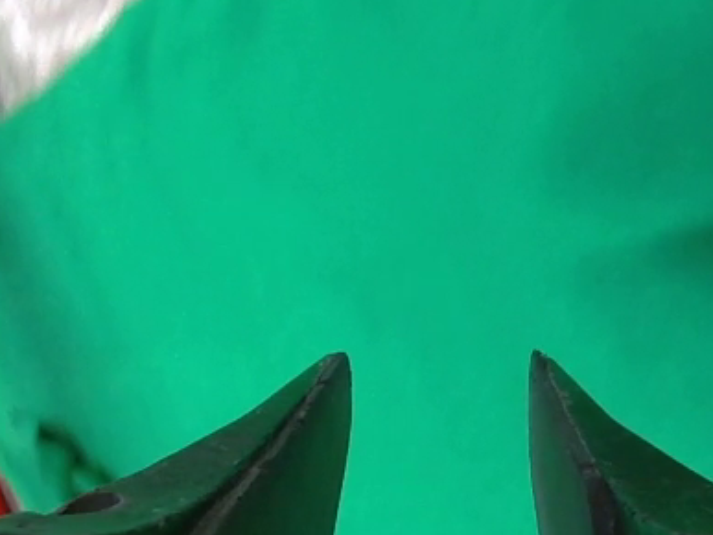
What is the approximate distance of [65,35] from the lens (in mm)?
317

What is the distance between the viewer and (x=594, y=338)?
0.178 metres

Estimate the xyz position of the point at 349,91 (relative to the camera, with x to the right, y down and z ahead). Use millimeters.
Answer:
(-2, -50, 211)

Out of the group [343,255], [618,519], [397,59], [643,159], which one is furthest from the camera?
[343,255]

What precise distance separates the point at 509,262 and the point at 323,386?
81 millimetres

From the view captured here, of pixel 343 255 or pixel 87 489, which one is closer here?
pixel 343 255

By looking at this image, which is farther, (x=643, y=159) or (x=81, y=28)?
(x=81, y=28)

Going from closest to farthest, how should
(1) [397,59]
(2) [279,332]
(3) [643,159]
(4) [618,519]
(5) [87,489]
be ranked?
(4) [618,519] < (3) [643,159] < (1) [397,59] < (2) [279,332] < (5) [87,489]

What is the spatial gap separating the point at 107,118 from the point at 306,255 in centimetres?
11.7

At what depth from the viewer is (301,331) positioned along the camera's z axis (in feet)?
0.863

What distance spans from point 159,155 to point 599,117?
18.5cm

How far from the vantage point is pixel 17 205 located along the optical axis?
39.9 cm

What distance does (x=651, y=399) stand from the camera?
0.562 feet

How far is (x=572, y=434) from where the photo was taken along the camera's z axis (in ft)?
0.316

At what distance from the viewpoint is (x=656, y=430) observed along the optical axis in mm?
173

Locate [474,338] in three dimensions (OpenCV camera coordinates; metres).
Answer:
(0.034, 0.020, 0.206)

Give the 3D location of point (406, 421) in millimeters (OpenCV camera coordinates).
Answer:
(17, 51, 239)

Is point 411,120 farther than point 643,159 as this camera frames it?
Yes

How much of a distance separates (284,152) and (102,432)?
251 millimetres

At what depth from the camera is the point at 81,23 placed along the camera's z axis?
304 mm

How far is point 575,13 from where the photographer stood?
15.6cm

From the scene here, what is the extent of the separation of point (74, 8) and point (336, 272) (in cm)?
16.1

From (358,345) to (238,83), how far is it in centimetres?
9.4
